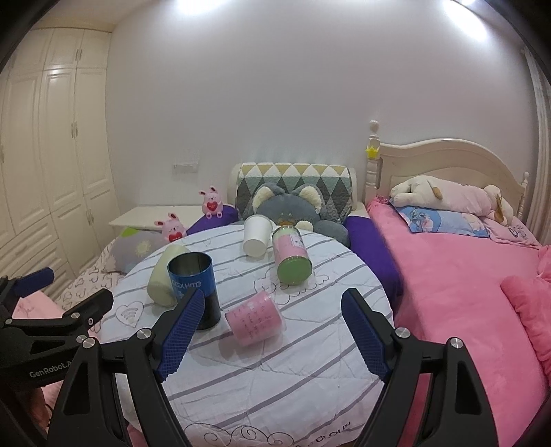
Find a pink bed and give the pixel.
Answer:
(465, 292)

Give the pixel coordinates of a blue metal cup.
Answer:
(195, 283)

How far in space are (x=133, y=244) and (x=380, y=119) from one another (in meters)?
1.686

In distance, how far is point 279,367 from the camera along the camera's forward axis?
0.772 feet

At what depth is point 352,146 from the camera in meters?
1.136

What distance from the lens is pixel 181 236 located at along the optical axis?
76.9 centimetres

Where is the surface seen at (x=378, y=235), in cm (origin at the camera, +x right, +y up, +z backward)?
(47.5, 0.0, -86.4)

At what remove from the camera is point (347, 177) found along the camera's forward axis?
1.111m

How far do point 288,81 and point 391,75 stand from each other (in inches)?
25.36

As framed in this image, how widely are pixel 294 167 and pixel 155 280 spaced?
1054mm

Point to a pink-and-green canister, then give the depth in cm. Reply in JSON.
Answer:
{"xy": [291, 256], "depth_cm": 36.6}

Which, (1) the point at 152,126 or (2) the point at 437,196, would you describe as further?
(1) the point at 152,126

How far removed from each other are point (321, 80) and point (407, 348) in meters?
1.335

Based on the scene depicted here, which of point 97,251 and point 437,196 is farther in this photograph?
point 97,251

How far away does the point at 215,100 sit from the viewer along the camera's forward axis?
1144 millimetres

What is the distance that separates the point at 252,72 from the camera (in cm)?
101.5

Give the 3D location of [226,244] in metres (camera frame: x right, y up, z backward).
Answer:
(-0.116, -0.023, -0.532)

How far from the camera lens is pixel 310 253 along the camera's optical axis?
481mm

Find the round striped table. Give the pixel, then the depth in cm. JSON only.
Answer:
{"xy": [276, 361], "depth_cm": 24.4}

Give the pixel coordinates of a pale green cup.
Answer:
(165,279)

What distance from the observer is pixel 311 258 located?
465mm

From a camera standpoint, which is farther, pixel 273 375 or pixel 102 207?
pixel 102 207

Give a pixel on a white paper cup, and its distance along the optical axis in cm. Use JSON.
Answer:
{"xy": [256, 236], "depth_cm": 46.7}
